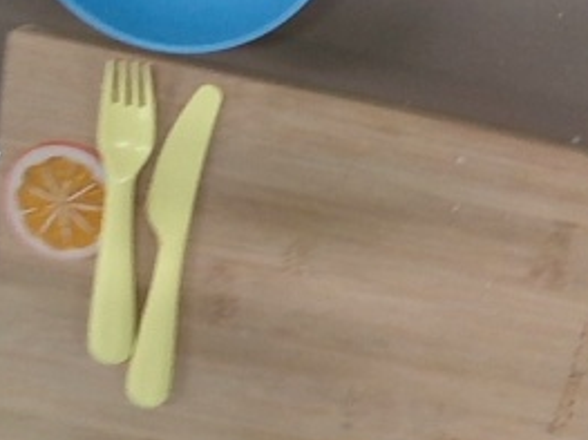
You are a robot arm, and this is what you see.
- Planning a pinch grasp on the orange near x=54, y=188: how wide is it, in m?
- 0.047 m
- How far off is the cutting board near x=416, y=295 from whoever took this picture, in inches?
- 16.9 in
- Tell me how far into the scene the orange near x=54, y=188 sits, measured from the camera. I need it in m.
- 0.409 m
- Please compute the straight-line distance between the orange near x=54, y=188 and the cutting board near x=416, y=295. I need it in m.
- 0.182 m
